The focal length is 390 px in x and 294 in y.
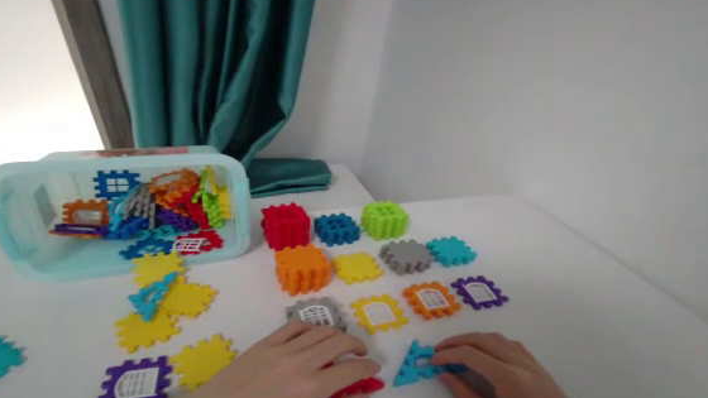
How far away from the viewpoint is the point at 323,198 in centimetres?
107.6

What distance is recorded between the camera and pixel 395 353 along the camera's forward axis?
0.402 m

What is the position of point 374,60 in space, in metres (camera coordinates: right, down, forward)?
(0.057, -0.500, 1.046)

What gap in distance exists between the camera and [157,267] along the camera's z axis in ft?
1.453

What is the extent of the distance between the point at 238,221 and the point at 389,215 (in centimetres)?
19.7

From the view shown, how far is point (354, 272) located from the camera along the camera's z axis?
482mm

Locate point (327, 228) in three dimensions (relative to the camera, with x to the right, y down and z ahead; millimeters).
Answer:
(-35, 51, 531)

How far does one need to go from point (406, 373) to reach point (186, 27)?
0.813 m

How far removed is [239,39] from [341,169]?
59.8cm

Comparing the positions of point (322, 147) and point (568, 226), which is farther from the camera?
point (322, 147)

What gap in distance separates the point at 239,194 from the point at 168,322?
185 millimetres

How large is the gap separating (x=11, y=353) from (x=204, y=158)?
293 millimetres

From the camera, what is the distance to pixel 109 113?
3.050ft

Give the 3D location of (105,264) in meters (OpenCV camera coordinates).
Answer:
(-0.280, 0.098, 0.435)

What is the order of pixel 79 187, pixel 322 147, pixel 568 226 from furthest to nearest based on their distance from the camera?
pixel 322 147, pixel 568 226, pixel 79 187

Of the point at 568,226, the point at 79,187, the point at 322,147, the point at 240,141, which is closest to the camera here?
the point at 79,187

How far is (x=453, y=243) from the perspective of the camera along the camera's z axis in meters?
0.543

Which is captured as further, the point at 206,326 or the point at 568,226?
the point at 568,226

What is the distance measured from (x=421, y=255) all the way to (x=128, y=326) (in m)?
0.334

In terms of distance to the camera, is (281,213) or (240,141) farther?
(240,141)

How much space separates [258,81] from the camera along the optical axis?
2.954 feet

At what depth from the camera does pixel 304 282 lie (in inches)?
17.16

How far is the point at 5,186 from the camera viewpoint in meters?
0.359
